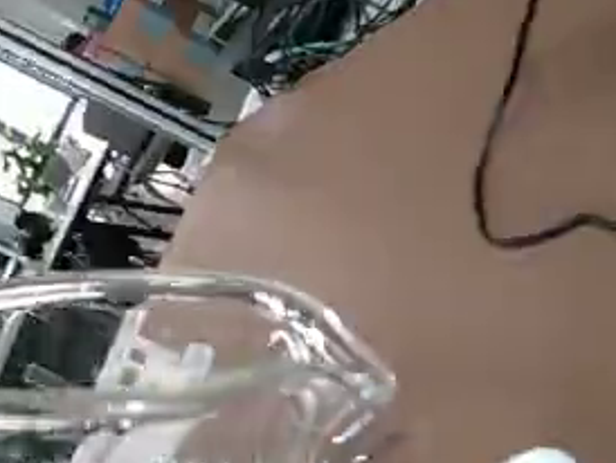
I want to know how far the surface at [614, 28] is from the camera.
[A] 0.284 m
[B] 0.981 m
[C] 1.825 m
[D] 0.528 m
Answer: D
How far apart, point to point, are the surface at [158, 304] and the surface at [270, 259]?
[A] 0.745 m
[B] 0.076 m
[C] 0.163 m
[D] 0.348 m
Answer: A
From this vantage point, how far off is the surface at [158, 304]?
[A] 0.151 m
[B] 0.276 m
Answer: A
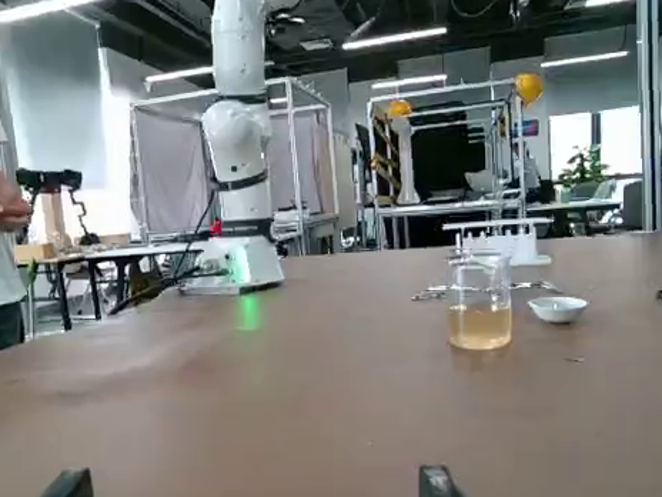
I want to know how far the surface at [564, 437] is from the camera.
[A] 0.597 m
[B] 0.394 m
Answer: B
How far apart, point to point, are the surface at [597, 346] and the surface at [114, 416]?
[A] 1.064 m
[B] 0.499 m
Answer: B
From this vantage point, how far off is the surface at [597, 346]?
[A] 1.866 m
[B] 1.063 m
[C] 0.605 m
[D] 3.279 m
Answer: C
